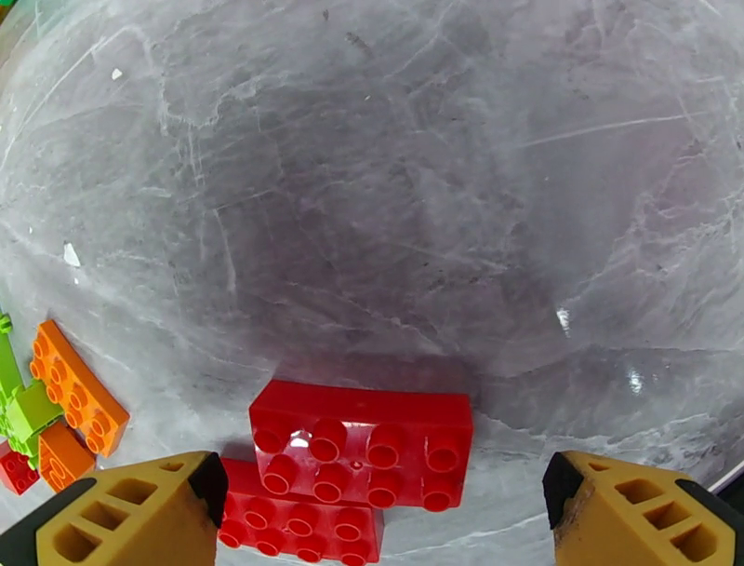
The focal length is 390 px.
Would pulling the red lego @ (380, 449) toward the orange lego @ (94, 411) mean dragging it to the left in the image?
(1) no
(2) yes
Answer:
2
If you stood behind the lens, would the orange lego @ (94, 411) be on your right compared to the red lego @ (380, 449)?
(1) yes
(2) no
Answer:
2
